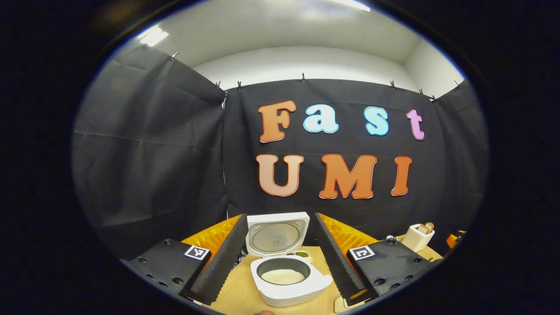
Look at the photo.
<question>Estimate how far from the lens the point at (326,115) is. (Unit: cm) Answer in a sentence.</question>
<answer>The point at (326,115) has a depth from the camera of 82.8 cm.</answer>
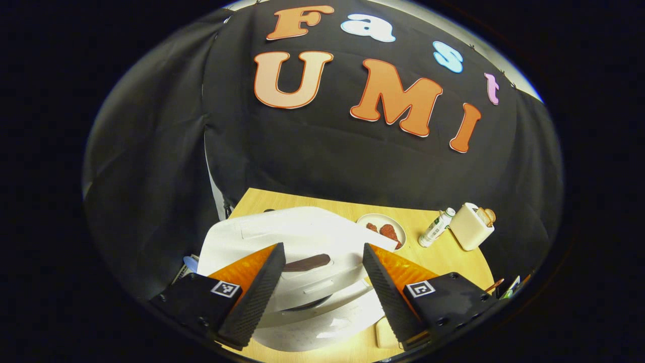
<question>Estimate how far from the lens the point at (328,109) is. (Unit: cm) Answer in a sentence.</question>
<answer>The point at (328,109) has a depth from the camera of 51.2 cm.</answer>
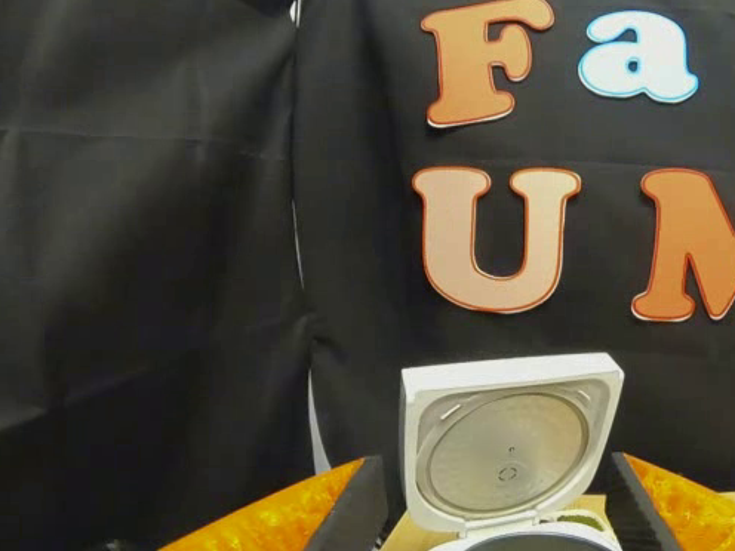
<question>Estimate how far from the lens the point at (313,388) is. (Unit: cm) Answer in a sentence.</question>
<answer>The point at (313,388) has a depth from the camera of 98.9 cm.</answer>
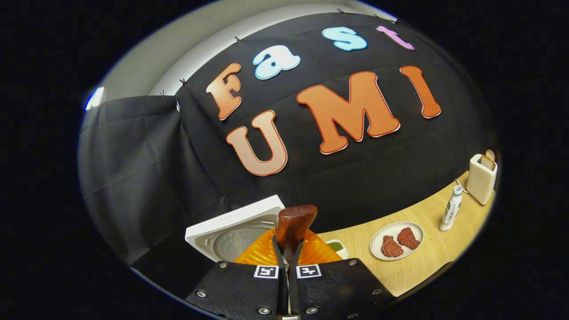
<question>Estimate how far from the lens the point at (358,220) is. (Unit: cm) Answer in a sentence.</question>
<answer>The point at (358,220) has a depth from the camera of 59.8 cm.</answer>
